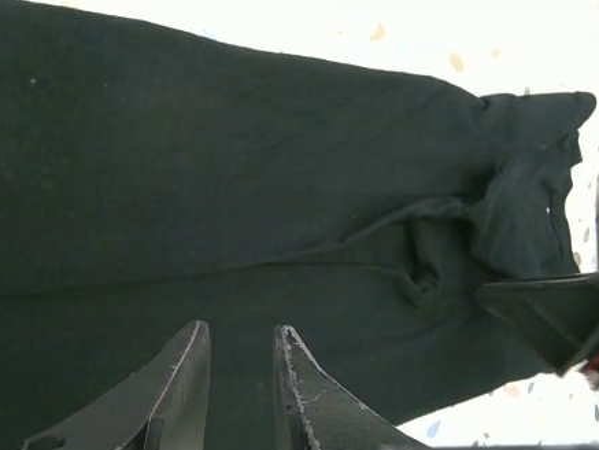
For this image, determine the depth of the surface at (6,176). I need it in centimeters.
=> That's 21.3 cm.
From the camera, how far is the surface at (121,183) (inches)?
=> Its depth is about 9.6 in.
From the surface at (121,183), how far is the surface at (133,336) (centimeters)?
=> roughly 7.2 cm
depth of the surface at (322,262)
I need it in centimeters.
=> Close to 32.6 cm.
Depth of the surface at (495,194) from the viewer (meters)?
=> Depth: 0.422 m.
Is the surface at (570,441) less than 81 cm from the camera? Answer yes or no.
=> Yes
